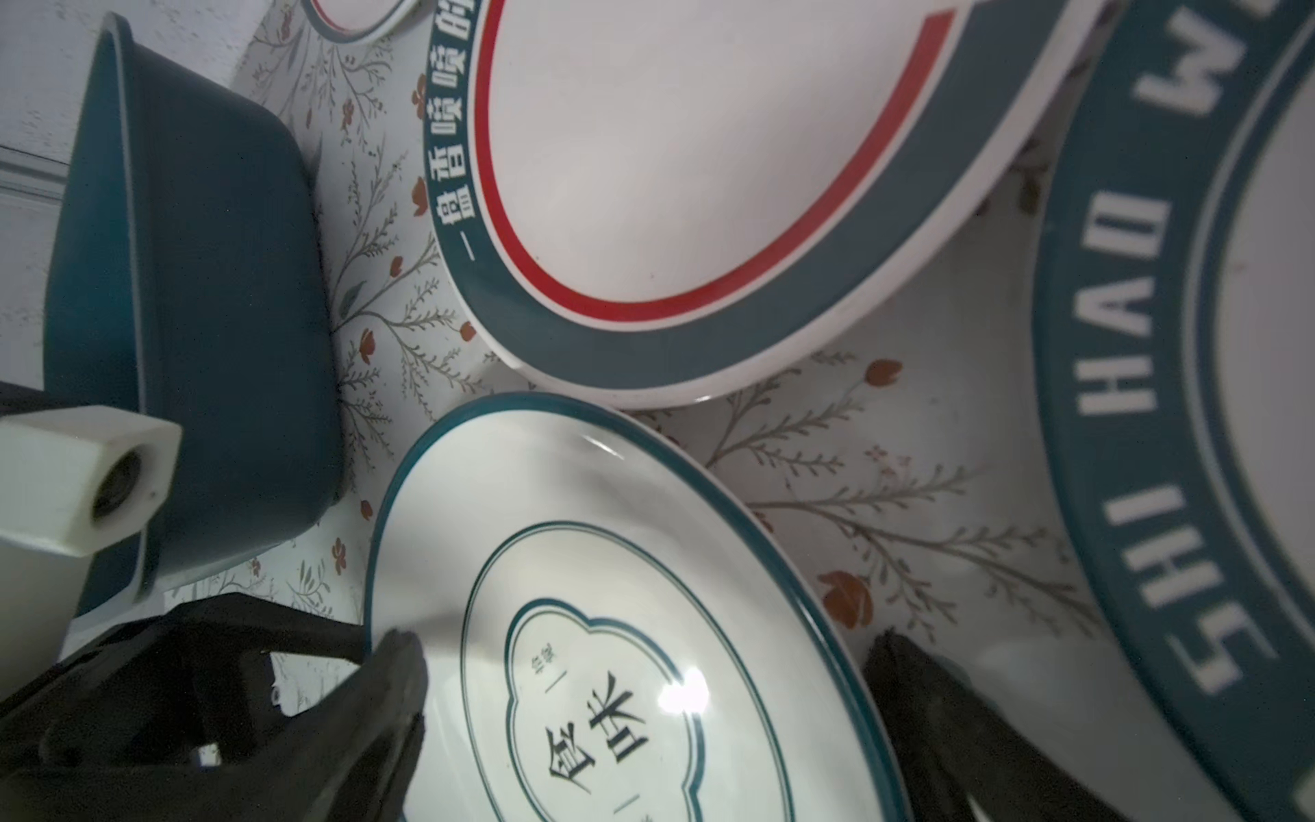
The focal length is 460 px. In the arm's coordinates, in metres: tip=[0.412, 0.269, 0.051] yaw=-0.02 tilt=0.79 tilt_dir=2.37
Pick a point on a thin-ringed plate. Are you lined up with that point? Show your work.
Thin-ringed plate: pixel (646, 683)
Where the gripper would land if it went straight down: (691, 631)
Error right in the image ~ -0.016 m
Error up in the image ~ -0.017 m
Image right, in the arm's axes = (cos(yaw), sin(yaw)) = (cos(-0.02), sin(-0.02)) = (1.000, -0.020)
Image up, in the arm's axes = (-sin(yaw), cos(yaw)) = (0.020, 1.000)
Move = error right * image right + error up * image up = -0.016 * (1.000, -0.020) + (-0.017) * (0.020, 1.000) = (-0.016, -0.017) m
New position = tip + move = (0.412, 0.269) + (-0.016, -0.017) = (0.396, 0.252) m
Length of the move = sqrt((-0.016)**2 + (-0.017)**2) = 0.023 m
Lined up (within 0.02 m)? 0.023 >= 0.02, so no
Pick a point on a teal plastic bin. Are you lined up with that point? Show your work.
Teal plastic bin: pixel (185, 292)
Where the gripper would land if it went straight down: (691, 631)
Error right in the image ~ -0.194 m
Error up in the image ~ 0.093 m
Image right, in the arm's axes = (cos(yaw), sin(yaw)) = (cos(-0.02), sin(-0.02)) = (1.000, -0.020)
Image up, in the arm's axes = (-sin(yaw), cos(yaw)) = (0.020, 1.000)
Move = error right * image right + error up * image up = -0.194 * (1.000, -0.020) + 0.093 * (0.020, 1.000) = (-0.192, 0.097) m
New position = tip + move = (0.412, 0.269) + (-0.192, 0.097) = (0.220, 0.366) m
Length of the move = sqrt((-0.192)**2 + 0.097**2) = 0.215 m
Lined up (within 0.02 m)? 0.215 >= 0.02, so no
